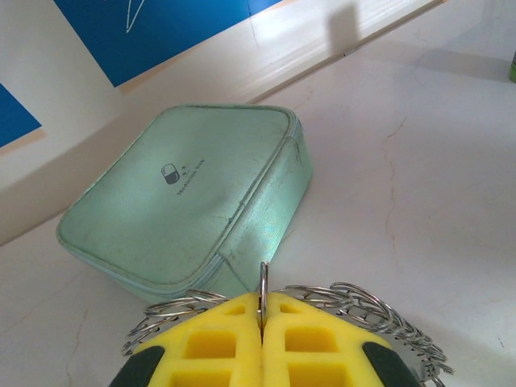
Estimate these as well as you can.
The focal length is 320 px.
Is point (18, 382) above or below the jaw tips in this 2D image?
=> below
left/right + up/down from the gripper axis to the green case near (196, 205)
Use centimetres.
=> left 6.6; down 7.8
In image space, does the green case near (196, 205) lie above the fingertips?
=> yes
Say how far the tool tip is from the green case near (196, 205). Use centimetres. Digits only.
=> 23.7
